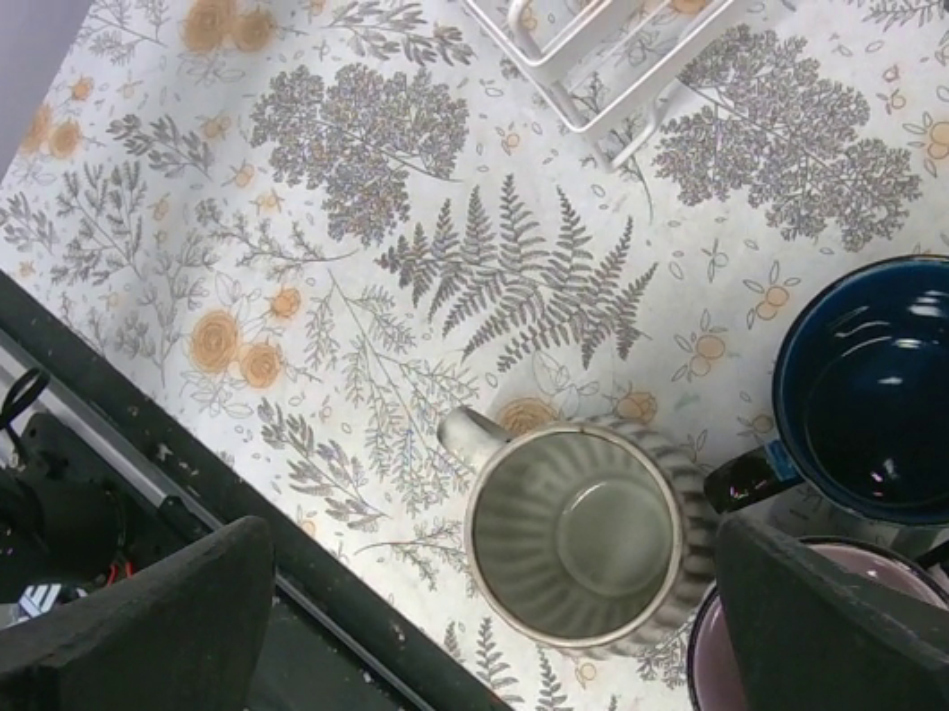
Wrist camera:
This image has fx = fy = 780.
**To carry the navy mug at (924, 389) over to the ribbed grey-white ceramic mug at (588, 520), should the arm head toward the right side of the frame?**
no

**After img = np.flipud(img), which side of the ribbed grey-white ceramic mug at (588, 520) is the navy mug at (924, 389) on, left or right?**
right

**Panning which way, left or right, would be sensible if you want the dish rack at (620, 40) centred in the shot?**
right

